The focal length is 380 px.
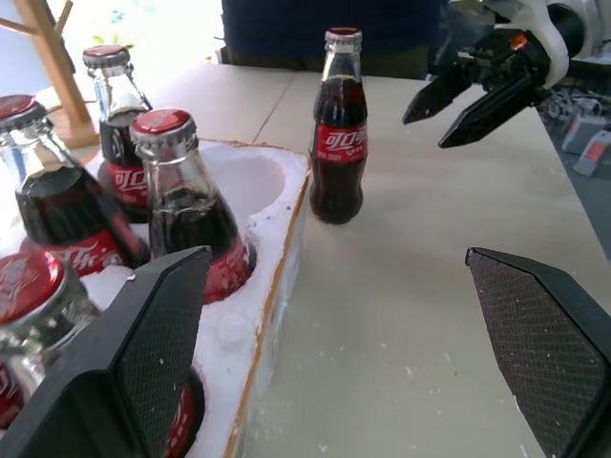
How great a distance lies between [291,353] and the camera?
281mm

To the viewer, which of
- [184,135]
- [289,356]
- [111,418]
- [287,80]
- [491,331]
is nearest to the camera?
[111,418]

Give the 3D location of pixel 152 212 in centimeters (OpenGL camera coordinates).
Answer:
(-7.7, 0.9, -19.0)

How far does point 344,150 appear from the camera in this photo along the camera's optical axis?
0.33 m

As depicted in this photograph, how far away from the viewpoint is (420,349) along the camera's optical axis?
282mm

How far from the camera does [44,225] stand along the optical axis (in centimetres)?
20.3

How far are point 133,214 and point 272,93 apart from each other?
0.42 m

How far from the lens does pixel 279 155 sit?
11.93 inches

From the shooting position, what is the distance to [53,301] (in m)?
0.10

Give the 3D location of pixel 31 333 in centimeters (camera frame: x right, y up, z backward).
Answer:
(-7.3, -2.7, -9.9)

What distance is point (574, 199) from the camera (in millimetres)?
416

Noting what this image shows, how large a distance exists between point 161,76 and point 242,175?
500 mm

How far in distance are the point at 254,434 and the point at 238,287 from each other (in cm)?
10.1

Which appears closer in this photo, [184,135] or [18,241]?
[184,135]

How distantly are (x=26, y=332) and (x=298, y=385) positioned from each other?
197 mm

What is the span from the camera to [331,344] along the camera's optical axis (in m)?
0.28

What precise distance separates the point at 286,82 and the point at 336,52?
0.40 m

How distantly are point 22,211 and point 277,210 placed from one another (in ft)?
0.47

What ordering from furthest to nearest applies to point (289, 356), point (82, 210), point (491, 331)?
point (289, 356) → point (82, 210) → point (491, 331)

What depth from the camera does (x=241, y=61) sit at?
72.6cm

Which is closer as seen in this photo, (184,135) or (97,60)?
(184,135)

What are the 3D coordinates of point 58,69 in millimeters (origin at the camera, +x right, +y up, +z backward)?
(-320, 210, -485)

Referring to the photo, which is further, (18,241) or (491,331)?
(18,241)
